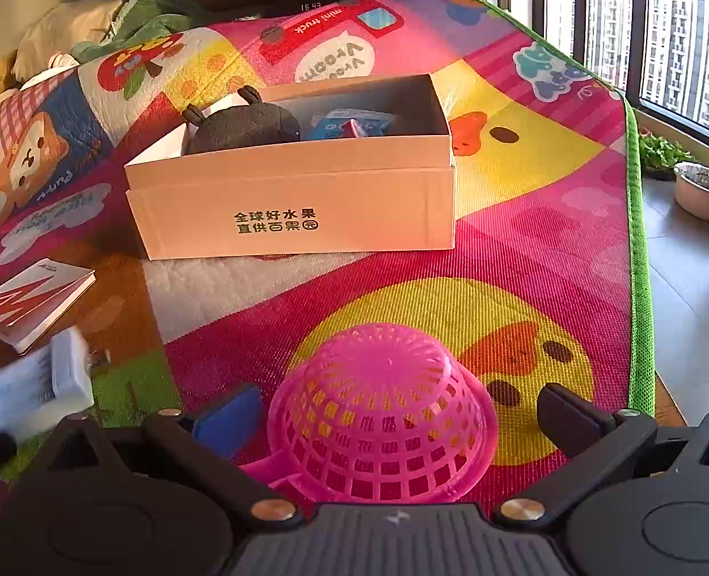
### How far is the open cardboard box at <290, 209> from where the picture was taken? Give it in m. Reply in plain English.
Its depth is about 0.232 m.

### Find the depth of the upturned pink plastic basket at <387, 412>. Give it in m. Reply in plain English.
Approximately 0.108 m.

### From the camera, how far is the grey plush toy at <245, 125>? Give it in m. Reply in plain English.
The depth is 0.284 m.

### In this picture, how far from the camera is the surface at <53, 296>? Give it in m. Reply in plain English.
Estimated at 0.238 m.

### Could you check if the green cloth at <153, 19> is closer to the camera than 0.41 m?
Nope.

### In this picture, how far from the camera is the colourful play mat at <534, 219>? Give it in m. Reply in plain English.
The colourful play mat at <534, 219> sits about 0.261 m away.

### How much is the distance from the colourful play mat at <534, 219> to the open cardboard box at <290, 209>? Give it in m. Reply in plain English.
Roughly 0.158 m.

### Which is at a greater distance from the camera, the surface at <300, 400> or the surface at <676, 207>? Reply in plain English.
I think the surface at <676, 207>.

